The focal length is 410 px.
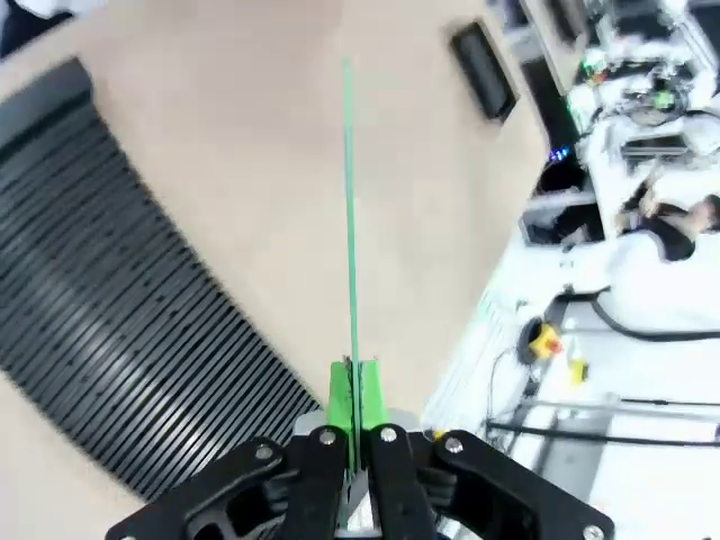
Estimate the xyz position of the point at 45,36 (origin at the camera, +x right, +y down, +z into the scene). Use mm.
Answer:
(-263, -201, 223)

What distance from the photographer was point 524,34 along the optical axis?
4.774ft

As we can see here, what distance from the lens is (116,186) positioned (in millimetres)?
261

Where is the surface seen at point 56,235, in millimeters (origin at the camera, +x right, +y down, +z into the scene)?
(-213, -28, 230)

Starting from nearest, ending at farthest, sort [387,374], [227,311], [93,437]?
[93,437]
[227,311]
[387,374]

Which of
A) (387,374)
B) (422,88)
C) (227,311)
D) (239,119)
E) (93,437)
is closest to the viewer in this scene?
(93,437)

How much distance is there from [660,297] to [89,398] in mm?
943

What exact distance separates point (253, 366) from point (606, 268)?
80.5 cm

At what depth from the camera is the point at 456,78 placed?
0.625 meters

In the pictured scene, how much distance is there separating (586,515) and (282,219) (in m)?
0.360

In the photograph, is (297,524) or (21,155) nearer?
(297,524)

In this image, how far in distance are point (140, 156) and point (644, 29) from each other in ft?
14.846

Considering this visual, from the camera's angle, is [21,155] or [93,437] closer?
[21,155]

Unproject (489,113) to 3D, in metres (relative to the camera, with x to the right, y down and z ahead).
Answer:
(0.235, -0.294, 0.669)

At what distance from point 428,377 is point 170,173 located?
41.0 centimetres

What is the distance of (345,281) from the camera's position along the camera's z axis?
44.8 cm

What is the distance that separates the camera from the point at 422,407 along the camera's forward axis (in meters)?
0.535

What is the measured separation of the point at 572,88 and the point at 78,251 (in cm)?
197.4

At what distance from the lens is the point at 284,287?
1.286ft

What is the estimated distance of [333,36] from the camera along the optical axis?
0.442 m

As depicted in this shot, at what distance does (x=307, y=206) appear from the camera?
414 millimetres

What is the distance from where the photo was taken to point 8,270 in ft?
0.671
